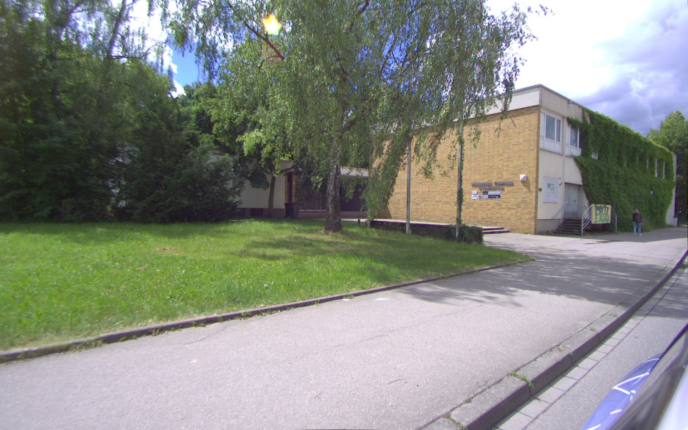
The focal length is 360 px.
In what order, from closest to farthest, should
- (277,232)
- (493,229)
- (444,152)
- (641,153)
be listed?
(277,232) < (493,229) < (444,152) < (641,153)

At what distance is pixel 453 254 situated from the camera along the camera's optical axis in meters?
9.43

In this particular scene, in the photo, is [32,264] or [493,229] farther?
[493,229]

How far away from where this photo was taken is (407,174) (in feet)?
91.7

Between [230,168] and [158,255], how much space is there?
13.5 m

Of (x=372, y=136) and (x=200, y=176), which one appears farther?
(x=200, y=176)

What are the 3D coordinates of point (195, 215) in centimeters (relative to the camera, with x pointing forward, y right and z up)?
(1751, -708, -20)

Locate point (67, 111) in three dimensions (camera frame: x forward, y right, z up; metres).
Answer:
(15.42, -11.79, 4.13)

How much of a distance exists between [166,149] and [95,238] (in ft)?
22.8

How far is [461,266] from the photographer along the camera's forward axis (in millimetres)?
7753

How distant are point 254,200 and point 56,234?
1399 centimetres

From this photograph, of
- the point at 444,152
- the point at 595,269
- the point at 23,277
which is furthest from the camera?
the point at 444,152

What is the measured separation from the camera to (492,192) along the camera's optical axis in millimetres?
22396

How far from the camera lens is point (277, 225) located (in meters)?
16.7

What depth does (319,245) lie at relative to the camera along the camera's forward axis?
10348 millimetres

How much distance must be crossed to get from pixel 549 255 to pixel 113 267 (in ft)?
37.3

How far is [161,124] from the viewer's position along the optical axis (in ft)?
57.5

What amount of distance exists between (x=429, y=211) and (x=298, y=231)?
14.9 m

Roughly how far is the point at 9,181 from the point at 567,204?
28.5 meters

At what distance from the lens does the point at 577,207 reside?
80.9ft

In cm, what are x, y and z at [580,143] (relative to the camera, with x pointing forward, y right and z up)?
(2415, 1638, 440)

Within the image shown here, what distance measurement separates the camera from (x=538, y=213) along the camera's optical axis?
66.6ft
